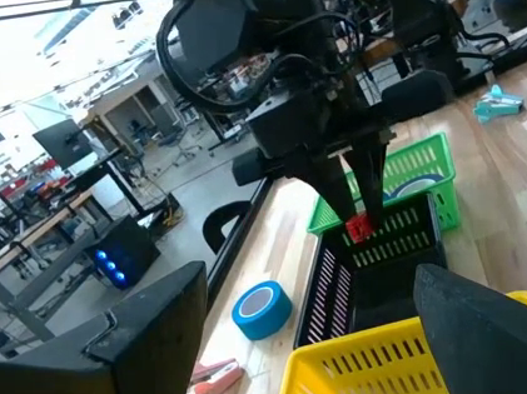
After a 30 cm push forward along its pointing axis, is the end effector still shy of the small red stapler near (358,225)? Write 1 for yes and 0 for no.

0

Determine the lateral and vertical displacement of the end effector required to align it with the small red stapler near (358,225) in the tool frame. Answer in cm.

Right 5.7 cm and down 6.7 cm.

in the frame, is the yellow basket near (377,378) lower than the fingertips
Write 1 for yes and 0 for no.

1.

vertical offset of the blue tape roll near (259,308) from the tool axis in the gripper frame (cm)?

Down 17.3 cm.

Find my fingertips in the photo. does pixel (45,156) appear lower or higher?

Higher.

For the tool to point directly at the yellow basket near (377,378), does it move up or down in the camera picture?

Down.

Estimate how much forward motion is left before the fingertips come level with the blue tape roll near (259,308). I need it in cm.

26.4 cm.

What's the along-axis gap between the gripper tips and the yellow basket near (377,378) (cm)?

11.7 cm.

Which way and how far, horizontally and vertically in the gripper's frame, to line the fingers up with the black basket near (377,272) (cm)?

Right 8.5 cm and down 12.7 cm.

